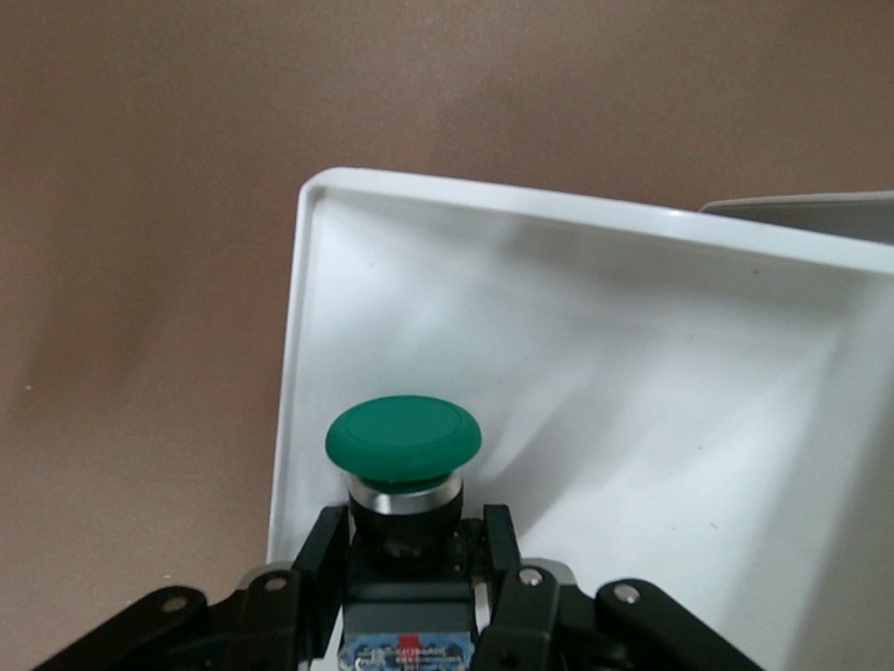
Operator: What's the distance from my viewpoint to the green-capped button?
Robot: 128 mm
Operator: Not the length, the width: how wide is the green-capped button?
Robot: 37 mm
